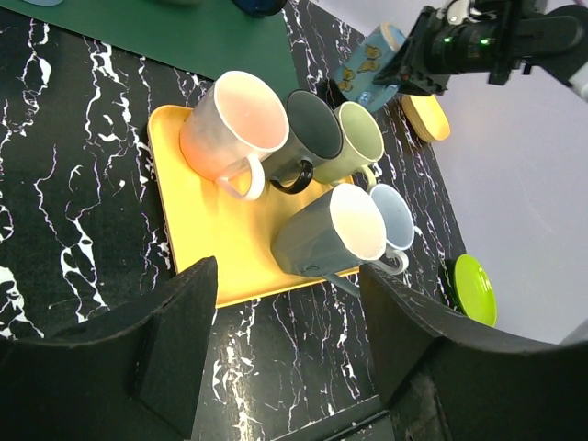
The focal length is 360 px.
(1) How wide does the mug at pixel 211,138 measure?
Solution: 87 mm
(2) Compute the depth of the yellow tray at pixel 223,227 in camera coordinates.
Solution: 387 mm
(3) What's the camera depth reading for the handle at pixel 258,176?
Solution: 338 mm
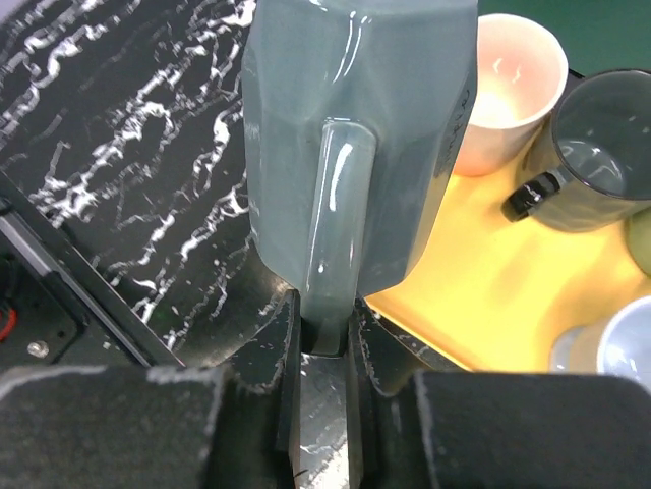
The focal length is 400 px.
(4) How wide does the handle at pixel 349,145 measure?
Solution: 15 mm
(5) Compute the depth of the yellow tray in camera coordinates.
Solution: 313 mm
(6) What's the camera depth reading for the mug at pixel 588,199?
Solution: 248 mm
